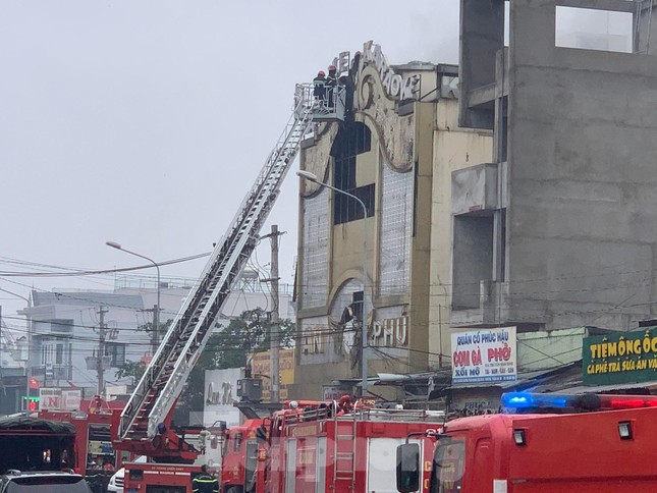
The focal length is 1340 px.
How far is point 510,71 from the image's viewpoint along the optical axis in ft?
135

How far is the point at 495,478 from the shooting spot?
9.58 meters

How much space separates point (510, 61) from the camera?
41.2m

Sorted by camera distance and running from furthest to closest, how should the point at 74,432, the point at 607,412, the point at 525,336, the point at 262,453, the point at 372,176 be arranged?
the point at 372,176, the point at 525,336, the point at 74,432, the point at 262,453, the point at 607,412

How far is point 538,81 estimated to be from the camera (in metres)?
41.7

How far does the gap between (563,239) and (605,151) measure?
327cm

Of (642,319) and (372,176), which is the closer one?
(642,319)

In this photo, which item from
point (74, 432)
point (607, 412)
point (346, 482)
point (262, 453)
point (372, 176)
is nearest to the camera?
point (607, 412)

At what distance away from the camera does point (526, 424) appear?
9.27 metres

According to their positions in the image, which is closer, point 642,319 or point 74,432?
point 74,432

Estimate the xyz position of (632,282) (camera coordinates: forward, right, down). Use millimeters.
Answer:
(42281, 9571, 1140)

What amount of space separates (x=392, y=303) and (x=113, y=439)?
1388 centimetres

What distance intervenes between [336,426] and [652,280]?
2822 centimetres

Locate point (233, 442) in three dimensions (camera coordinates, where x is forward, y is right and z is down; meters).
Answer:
(24.64, -1.74, 3.60)

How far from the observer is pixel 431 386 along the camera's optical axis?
1517 inches

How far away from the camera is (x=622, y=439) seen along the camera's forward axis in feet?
26.8

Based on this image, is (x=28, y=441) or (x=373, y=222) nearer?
(x=28, y=441)

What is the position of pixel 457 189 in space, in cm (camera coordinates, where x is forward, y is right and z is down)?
(4250, 410, -179)

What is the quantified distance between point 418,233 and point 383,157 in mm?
3803

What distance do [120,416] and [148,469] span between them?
401 inches

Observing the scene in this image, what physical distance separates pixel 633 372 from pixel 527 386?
122 inches

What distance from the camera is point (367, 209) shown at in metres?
50.2

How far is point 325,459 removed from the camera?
1658 centimetres
